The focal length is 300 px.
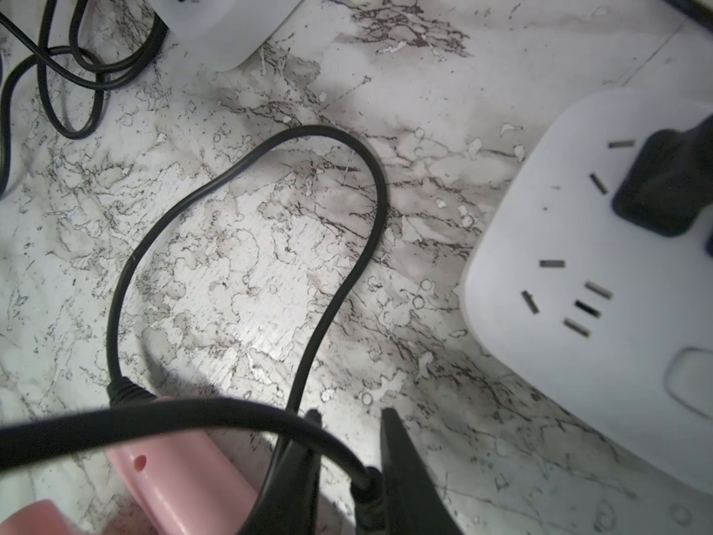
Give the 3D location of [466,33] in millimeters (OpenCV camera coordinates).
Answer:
(55, -108, 146)

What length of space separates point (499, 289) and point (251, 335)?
0.401 ft

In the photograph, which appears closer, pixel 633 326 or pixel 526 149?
pixel 633 326

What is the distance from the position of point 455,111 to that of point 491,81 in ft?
0.065

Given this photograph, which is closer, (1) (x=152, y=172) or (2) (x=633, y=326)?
(2) (x=633, y=326)

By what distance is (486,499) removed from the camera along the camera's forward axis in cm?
12.1

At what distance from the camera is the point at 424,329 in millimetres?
135

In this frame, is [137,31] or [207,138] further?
[137,31]

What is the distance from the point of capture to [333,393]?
143 mm

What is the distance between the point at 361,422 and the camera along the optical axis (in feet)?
0.454

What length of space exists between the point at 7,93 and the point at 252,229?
10.85 inches

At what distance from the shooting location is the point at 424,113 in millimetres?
147

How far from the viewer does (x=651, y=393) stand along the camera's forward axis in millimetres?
87

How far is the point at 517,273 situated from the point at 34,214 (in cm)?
33.1

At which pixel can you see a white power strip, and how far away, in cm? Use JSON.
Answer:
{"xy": [629, 347], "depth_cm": 9.0}

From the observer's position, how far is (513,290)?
0.328 feet

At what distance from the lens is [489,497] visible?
121mm

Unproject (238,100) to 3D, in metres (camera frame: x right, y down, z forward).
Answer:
(-0.073, -0.096, 0.182)
